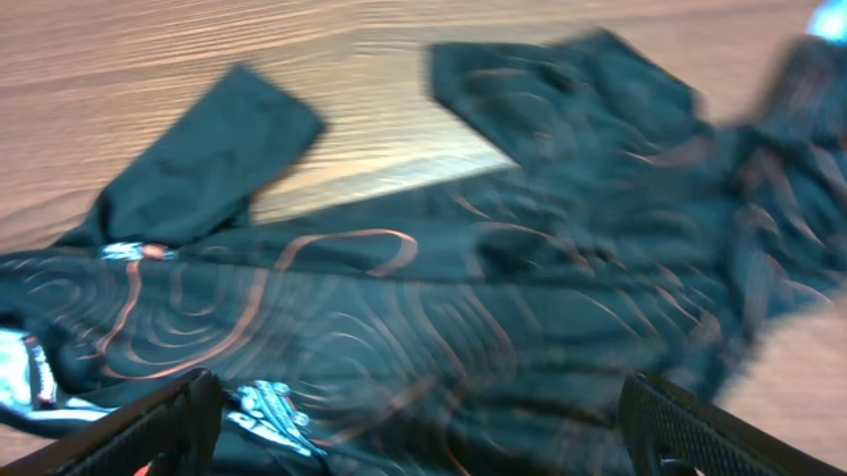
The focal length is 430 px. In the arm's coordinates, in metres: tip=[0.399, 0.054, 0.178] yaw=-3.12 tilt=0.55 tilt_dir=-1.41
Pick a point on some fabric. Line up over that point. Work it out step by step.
Fabric: at (454, 306)
Spot straight below the gripper: (446, 324)
Error right in the picture: about 0.005 m
Error up in the picture: about 0.012 m
Picture right, in the arm's axes = (cos(yaw), sin(yaw)) = (cos(-3.12), sin(-3.12)) = (-1.000, -0.022)
Picture up, in the arm's axes = (-sin(yaw), cos(yaw)) = (0.022, -1.000)
Move = error right * picture right + error up * picture up = 0.005 * (-1.000, -0.022) + 0.012 * (0.022, -1.000) = (-0.005, -0.012) m
New position = tip + move = (0.399, 0.054) + (-0.005, -0.012) = (0.394, 0.042) m
Length of the move = sqrt((-0.005)^2 + (-0.012)^2) = 0.013 m
Lined up already (within 0.02 m)? 0.013 < 0.02, so yes
